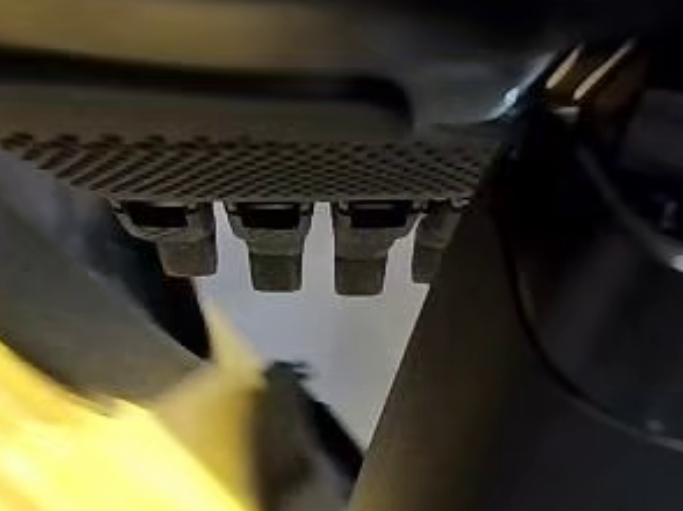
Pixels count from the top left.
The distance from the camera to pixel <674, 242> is 6.0 cm.
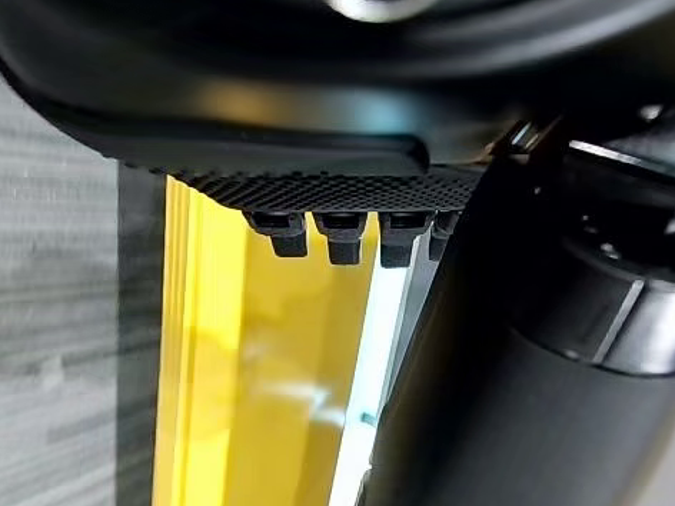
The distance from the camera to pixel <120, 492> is 81.7 cm.
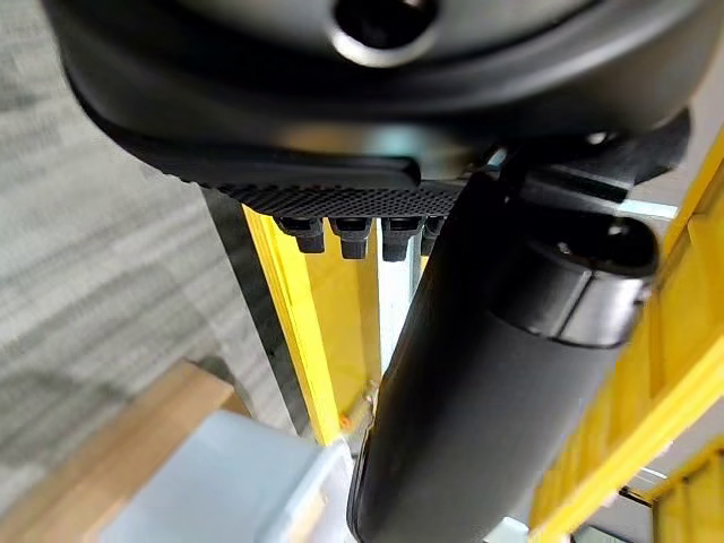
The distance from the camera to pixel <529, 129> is 5.0 cm.
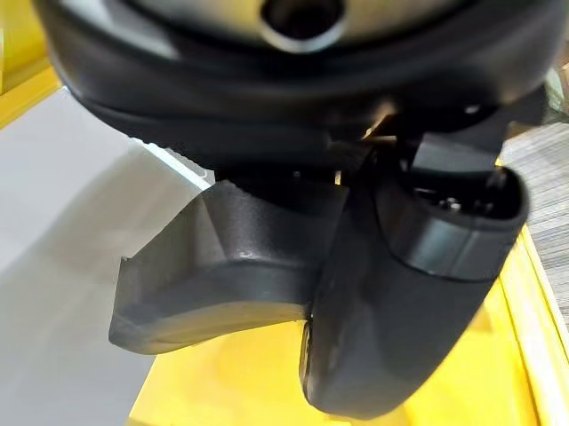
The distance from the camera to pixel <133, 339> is 13.2 cm.
